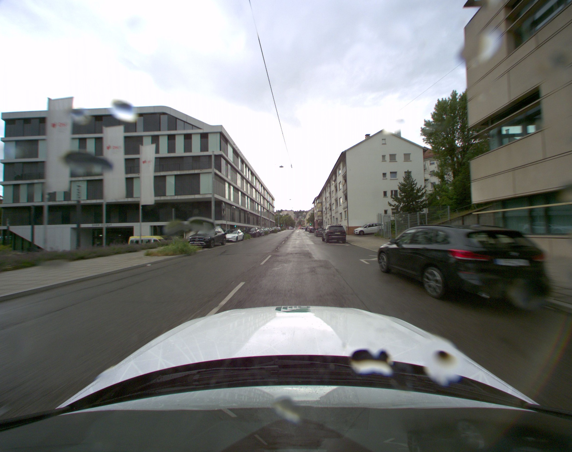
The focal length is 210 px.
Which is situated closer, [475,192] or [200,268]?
[200,268]

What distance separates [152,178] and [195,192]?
15609mm

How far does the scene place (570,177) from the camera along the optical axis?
7.63 m

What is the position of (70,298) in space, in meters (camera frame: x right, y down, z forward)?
(-5.74, 1.90, 5.59)

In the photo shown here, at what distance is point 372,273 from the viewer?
762 cm

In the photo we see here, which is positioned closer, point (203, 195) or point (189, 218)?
point (203, 195)

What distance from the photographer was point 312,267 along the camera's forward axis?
8.78 m

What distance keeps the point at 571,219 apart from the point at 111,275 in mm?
17212

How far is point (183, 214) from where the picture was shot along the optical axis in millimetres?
33738

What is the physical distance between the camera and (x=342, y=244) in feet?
65.8

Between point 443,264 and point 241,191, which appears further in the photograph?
point 241,191

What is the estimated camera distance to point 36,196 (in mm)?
34430

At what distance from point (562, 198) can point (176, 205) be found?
38.5 m

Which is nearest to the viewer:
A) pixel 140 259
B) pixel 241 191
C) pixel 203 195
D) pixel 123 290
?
pixel 123 290

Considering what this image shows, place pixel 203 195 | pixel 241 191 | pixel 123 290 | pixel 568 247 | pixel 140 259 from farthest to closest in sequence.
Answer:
pixel 241 191 > pixel 203 195 > pixel 140 259 > pixel 568 247 > pixel 123 290

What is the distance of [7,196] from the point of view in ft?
115

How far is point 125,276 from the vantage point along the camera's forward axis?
8.13 metres

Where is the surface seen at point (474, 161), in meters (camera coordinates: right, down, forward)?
(10.13, -3.40, 11.73)

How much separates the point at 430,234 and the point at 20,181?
55727 mm

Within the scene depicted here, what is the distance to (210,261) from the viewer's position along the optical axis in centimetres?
1139

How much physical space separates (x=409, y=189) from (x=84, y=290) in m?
27.6

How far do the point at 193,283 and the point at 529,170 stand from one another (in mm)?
13827

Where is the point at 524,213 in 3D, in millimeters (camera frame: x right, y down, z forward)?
(10694, -515, 9773)
